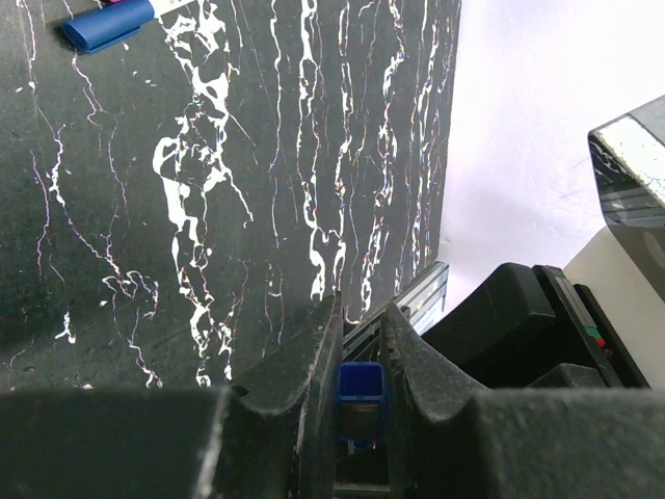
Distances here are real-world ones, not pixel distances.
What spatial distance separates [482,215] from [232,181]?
1.768ft

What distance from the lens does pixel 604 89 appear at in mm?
601

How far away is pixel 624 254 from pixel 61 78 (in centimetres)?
22.2

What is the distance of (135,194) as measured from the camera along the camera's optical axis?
23.4cm

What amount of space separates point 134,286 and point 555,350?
20.5 cm

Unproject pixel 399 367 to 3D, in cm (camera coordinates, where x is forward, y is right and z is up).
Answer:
(8.8, 1.3, -2.3)

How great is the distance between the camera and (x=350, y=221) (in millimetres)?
444

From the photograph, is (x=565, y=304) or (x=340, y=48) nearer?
(x=565, y=304)

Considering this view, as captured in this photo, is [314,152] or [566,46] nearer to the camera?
[314,152]

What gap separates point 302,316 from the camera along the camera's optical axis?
15.66 inches

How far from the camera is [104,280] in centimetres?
22.7

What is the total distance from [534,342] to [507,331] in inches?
0.41

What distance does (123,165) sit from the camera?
0.739 feet

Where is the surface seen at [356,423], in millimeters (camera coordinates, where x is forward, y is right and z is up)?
(119, 7, -46)

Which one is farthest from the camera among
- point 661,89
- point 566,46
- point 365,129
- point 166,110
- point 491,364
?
point 566,46

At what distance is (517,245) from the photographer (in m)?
0.72

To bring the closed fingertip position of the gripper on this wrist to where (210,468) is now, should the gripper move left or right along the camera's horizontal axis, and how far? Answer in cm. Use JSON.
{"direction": "left", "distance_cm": 1.9}

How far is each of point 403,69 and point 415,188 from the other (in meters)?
0.16

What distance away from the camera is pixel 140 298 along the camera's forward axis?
0.25m

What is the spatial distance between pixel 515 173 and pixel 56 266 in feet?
2.11

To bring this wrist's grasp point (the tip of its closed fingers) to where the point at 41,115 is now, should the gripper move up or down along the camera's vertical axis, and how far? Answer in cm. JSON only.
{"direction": "up", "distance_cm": 7.4}

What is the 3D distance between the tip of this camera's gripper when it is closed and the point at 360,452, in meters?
0.04

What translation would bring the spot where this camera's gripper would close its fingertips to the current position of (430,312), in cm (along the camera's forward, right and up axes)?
(60.2, 15.7, -8.6)

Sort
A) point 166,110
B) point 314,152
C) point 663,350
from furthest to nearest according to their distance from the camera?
point 314,152, point 166,110, point 663,350

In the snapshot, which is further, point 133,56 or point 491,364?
point 133,56

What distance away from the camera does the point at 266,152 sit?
0.32 metres

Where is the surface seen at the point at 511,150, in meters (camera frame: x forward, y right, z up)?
(0.680, 0.279, 0.155)
